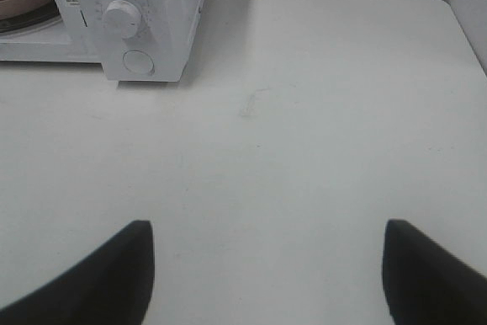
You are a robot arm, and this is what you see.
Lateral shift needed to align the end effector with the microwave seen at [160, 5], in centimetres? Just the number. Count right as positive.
-10.9
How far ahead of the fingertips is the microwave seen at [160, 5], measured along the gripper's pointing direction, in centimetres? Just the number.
37.3
